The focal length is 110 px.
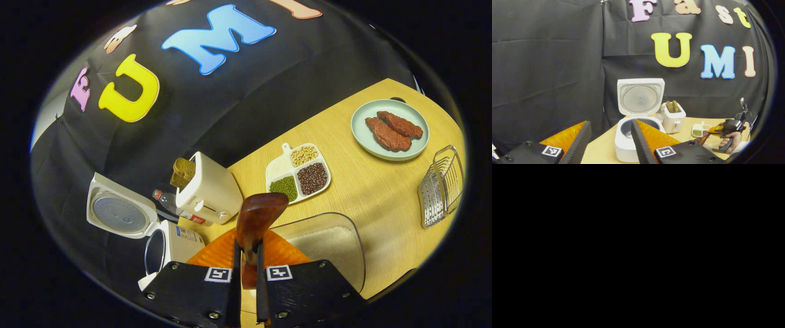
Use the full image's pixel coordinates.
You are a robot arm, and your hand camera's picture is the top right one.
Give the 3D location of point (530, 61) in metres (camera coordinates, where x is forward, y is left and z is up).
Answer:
(0.441, 0.683, 0.149)

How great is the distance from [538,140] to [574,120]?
414 millimetres

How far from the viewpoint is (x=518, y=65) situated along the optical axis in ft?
1.16

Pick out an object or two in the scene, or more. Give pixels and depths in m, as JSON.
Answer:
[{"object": "cooker", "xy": [630, 142], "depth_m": 0.400}]

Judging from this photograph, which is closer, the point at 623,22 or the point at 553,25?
the point at 553,25

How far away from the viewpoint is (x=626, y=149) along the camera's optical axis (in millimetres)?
359

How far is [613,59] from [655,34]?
528 millimetres

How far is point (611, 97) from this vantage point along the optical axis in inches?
47.03

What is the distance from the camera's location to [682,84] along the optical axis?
0.96 meters

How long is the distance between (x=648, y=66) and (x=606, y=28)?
2.315ft

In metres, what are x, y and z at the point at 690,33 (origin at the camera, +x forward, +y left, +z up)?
(0.834, -0.506, 0.471)

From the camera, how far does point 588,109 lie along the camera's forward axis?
974mm

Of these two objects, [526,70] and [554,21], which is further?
[554,21]

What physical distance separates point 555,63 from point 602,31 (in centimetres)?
72.9

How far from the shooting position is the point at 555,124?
635 millimetres

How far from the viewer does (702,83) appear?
88.9 centimetres

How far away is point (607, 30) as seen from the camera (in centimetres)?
110.7
